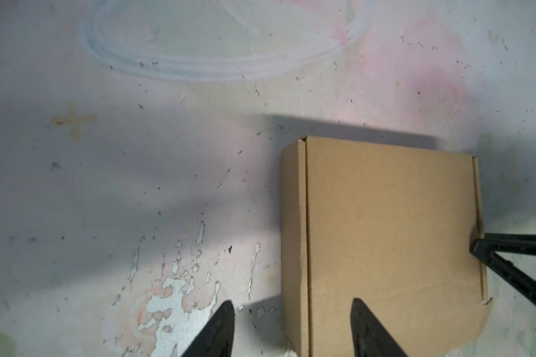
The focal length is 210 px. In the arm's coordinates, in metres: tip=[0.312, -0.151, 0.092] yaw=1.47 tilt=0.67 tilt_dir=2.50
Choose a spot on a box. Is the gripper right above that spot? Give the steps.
Box: at (382, 221)
Spot straight below the gripper: (249, 263)
Error right in the picture ≈ 0.099 m
Error up in the picture ≈ 0.031 m
Picture right, in the arm's axes = (cos(yaw), sin(yaw)) = (cos(1.47), sin(1.47)) = (0.101, 0.995)
Picture up, in the arm's axes = (-sin(yaw), cos(yaw)) = (-0.995, 0.101)
Move = error right × picture right + error up × picture up = 0.099 × (0.101, 0.995) + 0.031 × (-0.995, 0.101) = (-0.021, 0.102) m
Target = tip + move = (0.312, -0.151) + (-0.021, 0.102) = (0.291, -0.049) m
Distance to move = √((-0.021)² + 0.102²) = 0.104 m
Lined up (within 0.02 m)? 0.104 ≥ 0.02, so no
